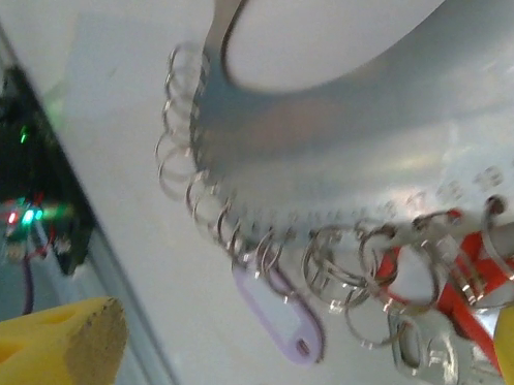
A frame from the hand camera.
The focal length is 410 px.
The side of the image the purple tag seen at <281, 324> must move toward to reach the red-headed key seen at <464, 282> is the right.
The purple tag seen at <281, 324> sits, compared with the bare metal key seen at <426, 353>, to the left in the photo.
the depth move for the purple tag seen at <281, 324> to reach the red-headed key seen at <464, 282>, relative to the camera, is closer
